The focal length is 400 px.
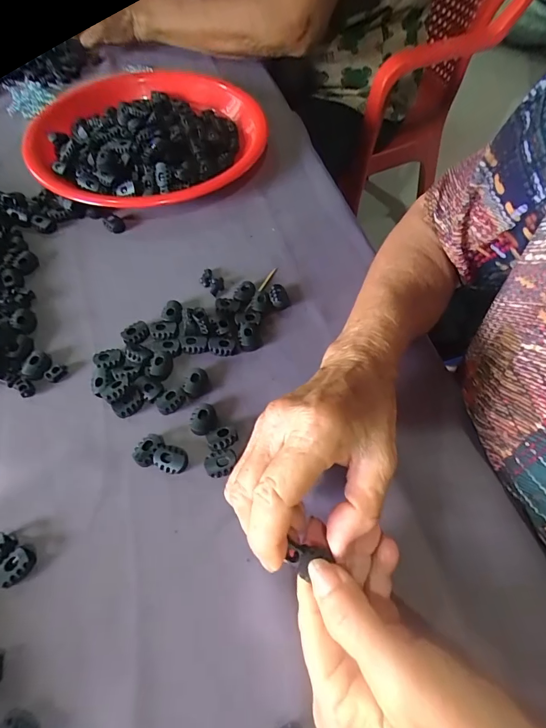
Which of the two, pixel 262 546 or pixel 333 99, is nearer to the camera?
pixel 262 546

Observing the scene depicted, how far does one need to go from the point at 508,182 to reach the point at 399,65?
0.472 meters

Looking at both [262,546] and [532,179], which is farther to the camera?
[532,179]

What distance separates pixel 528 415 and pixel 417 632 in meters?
0.135

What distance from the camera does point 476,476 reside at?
0.903ft

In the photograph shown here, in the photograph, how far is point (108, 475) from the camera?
0.882 feet

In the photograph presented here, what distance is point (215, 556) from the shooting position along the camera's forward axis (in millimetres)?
246

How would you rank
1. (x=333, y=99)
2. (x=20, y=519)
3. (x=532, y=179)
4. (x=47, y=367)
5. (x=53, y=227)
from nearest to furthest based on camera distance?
1. (x=532, y=179)
2. (x=20, y=519)
3. (x=47, y=367)
4. (x=53, y=227)
5. (x=333, y=99)

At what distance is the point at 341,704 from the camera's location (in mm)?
171

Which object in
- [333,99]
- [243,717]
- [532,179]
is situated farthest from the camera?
[333,99]

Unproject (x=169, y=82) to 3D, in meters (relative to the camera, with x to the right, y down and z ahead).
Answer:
(-0.127, -0.343, 0.486)

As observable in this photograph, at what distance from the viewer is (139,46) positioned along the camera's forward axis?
22.31 inches

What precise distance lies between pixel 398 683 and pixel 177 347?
0.806 ft

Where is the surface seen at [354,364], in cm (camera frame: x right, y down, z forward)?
(4.6, 0.0, 22.7)

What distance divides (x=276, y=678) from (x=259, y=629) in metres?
0.024

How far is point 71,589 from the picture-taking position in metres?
0.237

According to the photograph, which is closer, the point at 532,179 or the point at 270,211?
the point at 532,179

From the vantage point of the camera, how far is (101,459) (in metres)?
0.275

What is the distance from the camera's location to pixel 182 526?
25.6 centimetres

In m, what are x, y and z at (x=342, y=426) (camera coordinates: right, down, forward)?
(0.032, 0.029, 0.187)

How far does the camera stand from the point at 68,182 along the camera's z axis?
401 millimetres

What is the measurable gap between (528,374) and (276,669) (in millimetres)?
218

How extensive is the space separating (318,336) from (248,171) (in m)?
0.197
